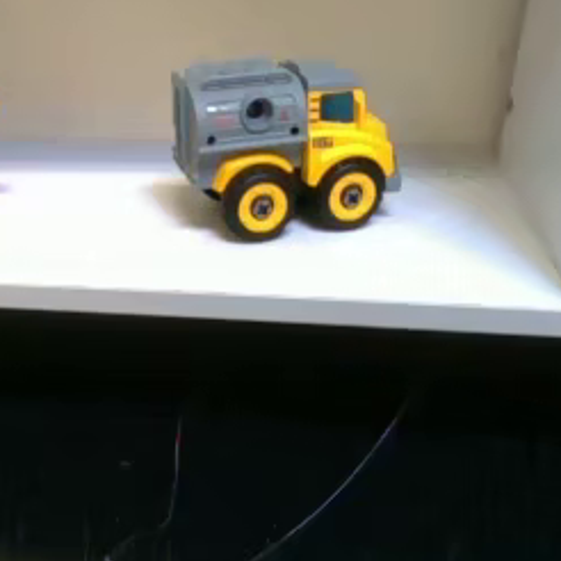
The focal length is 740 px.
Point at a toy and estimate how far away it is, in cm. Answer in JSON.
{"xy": [277, 128], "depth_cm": 31.3}
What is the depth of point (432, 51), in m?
0.41
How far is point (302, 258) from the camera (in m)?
0.32
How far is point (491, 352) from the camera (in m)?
0.41
